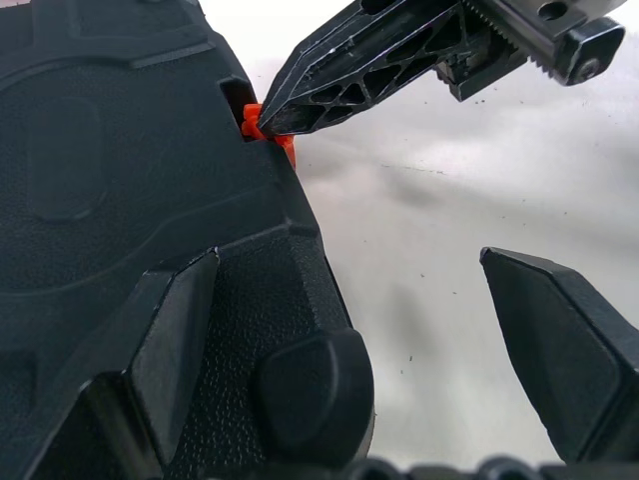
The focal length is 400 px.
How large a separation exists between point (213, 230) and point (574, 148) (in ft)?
0.620

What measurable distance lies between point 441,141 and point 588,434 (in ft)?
0.536

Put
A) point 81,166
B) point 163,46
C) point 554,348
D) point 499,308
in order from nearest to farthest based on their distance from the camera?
point 554,348 < point 499,308 < point 81,166 < point 163,46

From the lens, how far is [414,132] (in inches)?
8.18

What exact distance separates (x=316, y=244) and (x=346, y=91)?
55mm

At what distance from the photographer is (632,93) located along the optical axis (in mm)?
220

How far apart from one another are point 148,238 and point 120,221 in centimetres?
1.1

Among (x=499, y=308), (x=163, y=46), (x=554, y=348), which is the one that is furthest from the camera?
(x=163, y=46)

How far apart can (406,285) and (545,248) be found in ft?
0.210

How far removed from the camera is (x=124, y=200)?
11.7 cm

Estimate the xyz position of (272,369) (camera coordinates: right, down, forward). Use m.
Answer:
(-0.010, 0.029, 0.089)

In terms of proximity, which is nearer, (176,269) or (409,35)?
(176,269)

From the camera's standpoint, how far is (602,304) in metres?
0.069

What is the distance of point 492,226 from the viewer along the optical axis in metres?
0.174

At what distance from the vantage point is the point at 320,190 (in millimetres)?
189

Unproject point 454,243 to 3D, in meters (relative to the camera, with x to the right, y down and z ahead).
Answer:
(0.060, 0.001, 0.170)

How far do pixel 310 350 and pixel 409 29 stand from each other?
95 mm

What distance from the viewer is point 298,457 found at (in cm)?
8.0

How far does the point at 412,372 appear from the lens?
141 millimetres

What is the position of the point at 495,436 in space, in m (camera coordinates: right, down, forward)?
(0.059, 0.064, 0.128)

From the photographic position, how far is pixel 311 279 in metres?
0.102

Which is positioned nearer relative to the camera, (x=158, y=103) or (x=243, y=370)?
(x=243, y=370)
